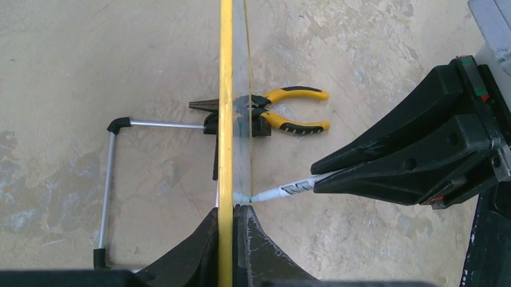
### If a line-scan sensor read this frame column by column starting from the left edge, which would it capture first, the grey metal rod at <113, 136> or the white marker at <300, 186>? Return JSON.
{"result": "the grey metal rod"}

### Using only one horizontal arrow key, which one, right or left, walks a crosshair from the grey metal rod at <113, 136> onto the white marker at <300, 186>? Return JSON.
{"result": "right"}

